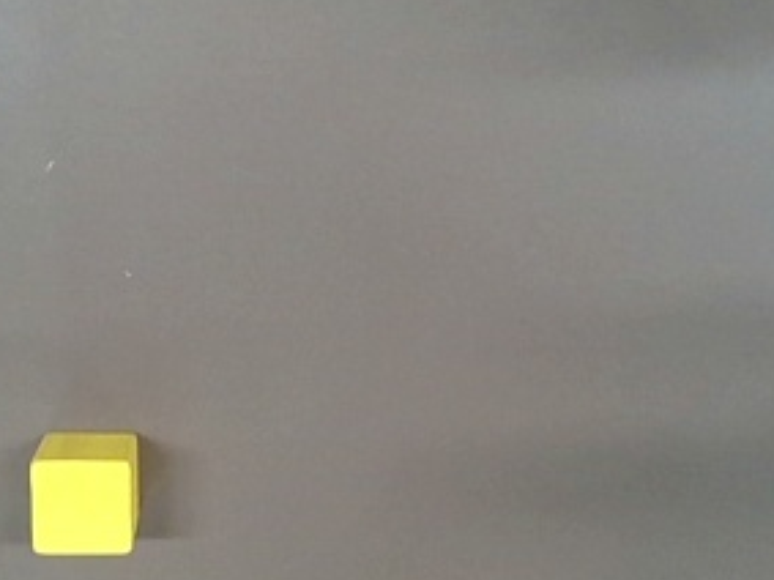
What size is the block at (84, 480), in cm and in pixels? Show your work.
Physical size ≈ 6.6 cm
Edge pixels: (84, 430), (84, 556)
Size in the image = 556 - 430 = 126 px
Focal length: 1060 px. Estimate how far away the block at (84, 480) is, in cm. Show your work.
Distance from the camera = focal length · physical size / size in the image = 1060 · 6.6 / 126 = 55.5 cm
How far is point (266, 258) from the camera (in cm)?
55.1
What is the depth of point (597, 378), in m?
0.563
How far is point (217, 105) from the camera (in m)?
0.536
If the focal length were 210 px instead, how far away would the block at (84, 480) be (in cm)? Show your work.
Distance from the camera = focal length · physical size / size in the image = 210 · 6.6 / 126 = 11.0 cm
